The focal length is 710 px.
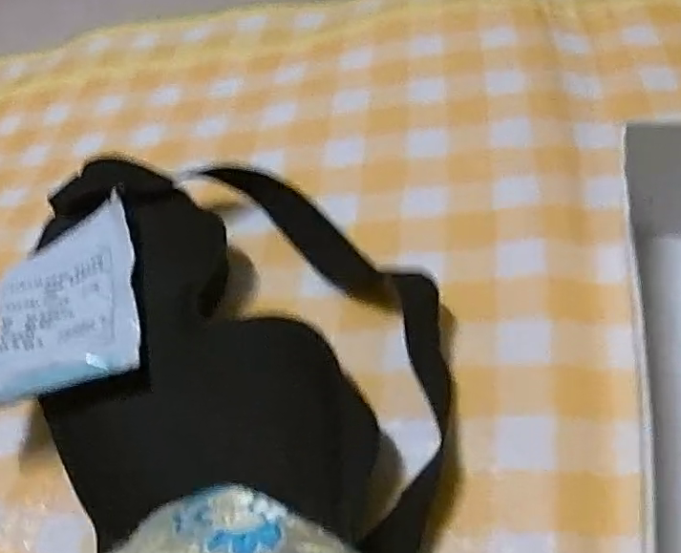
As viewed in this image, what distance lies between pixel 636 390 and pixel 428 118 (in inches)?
6.85

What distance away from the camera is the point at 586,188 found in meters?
0.29

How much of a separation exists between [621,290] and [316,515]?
0.14m

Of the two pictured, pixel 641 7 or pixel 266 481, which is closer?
pixel 266 481

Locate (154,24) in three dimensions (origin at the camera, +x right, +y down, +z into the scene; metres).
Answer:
(-0.130, -0.193, 0.496)

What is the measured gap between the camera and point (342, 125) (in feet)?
1.17

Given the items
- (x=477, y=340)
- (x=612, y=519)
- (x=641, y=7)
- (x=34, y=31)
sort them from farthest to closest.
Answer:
1. (x=34, y=31)
2. (x=641, y=7)
3. (x=477, y=340)
4. (x=612, y=519)

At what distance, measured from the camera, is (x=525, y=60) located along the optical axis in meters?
0.35

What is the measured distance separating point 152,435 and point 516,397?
121 millimetres

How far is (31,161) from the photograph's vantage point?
0.41 meters

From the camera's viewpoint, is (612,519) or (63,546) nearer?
(612,519)

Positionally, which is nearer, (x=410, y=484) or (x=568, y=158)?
(x=410, y=484)

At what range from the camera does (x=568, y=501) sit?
0.20 meters

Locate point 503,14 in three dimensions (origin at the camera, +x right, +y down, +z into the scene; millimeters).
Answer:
(94, -153, 383)

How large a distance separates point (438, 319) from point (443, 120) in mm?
122

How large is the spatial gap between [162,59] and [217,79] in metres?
0.06

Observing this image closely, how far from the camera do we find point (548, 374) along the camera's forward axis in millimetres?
228

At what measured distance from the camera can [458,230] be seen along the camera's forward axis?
0.29 m

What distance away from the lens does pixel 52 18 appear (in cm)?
58.2

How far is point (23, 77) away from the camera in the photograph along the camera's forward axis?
0.49 metres

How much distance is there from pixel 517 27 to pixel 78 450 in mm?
310

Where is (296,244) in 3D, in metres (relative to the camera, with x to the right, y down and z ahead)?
(-0.018, -0.013, 0.303)

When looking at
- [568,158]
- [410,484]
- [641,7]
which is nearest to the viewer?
[410,484]
